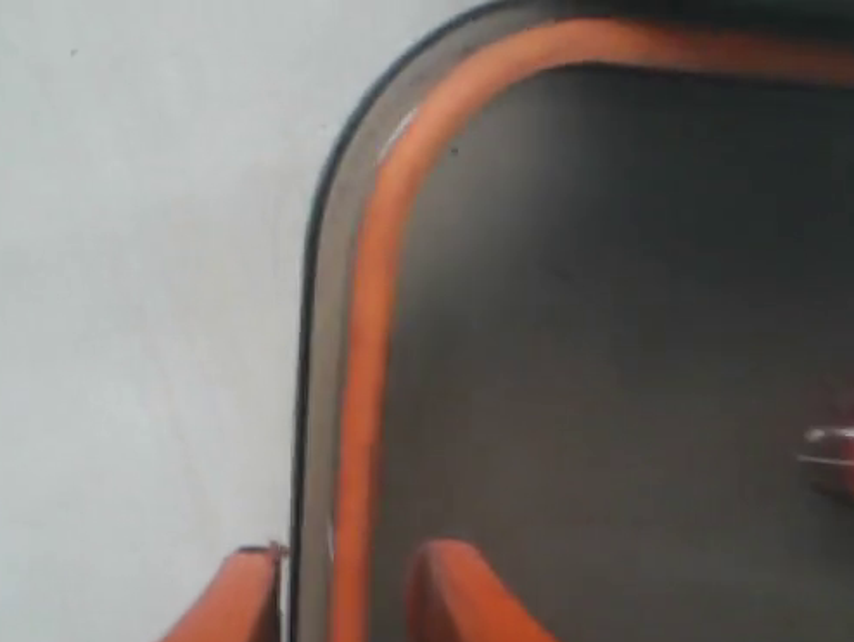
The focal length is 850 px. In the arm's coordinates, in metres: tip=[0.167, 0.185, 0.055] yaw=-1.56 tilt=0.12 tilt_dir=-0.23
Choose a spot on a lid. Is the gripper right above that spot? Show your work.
Lid: pixel (623, 346)
Spot straight below the gripper: (346, 493)
Gap right in the picture ≈ 0.059 m
Gap up in the picture ≈ 0.025 m
Picture right, in the arm's axes = (cos(yaw), sin(yaw)) = (cos(-1.56), sin(-1.56)) = (0.011, -1.000)
Picture up, in the arm's axes = (-sin(yaw), cos(yaw)) = (1.000, 0.011)
Move = gap right × picture right + gap up × picture up = 0.059 × (0.011, -1.000) + 0.025 × (1.000, 0.011) = (0.026, -0.059) m
Target = tip + move = (0.167, 0.185) + (0.026, -0.059) = (0.193, 0.126) m
Distance to move = √(0.026² + (-0.059)²) = 0.064 m
Lined up (within 0.02 m)? 0.064 ≥ 0.02, so no
